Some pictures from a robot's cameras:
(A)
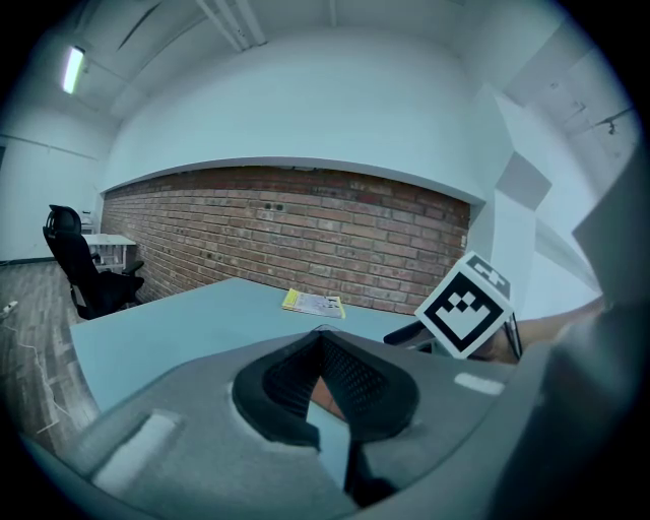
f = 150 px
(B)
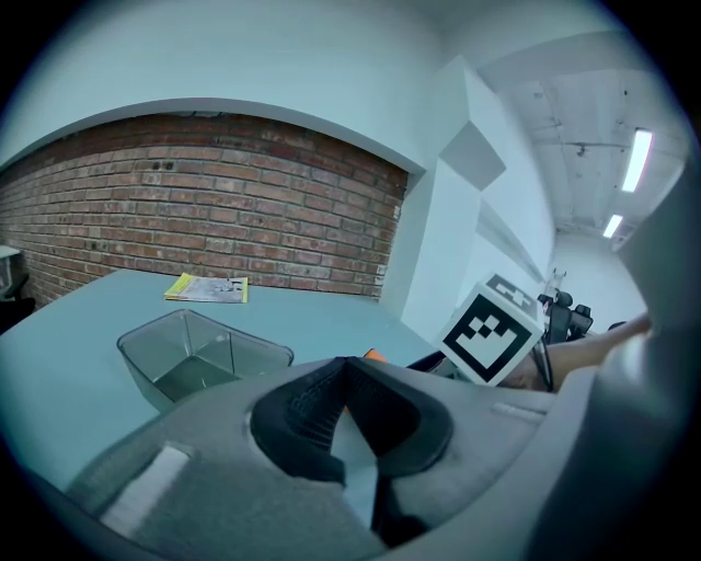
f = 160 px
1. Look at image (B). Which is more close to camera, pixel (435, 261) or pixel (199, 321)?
Pixel (199, 321) is nearer.
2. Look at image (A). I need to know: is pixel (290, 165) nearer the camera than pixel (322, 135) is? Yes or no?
No
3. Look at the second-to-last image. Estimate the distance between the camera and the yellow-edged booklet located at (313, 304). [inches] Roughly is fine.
Depth: 26 inches.
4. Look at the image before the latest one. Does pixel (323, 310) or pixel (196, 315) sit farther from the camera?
I'd go with pixel (323, 310).
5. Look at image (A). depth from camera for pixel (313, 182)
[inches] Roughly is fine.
Pixel (313, 182) sits about 30 inches away.
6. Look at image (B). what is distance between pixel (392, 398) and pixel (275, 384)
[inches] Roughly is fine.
Roughly 2 inches.
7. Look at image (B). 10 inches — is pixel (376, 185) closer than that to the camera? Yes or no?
No
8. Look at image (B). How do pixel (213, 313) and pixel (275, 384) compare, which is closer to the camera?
Pixel (275, 384) is nearer.
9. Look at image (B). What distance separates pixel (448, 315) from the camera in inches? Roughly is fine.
Around 35 inches.
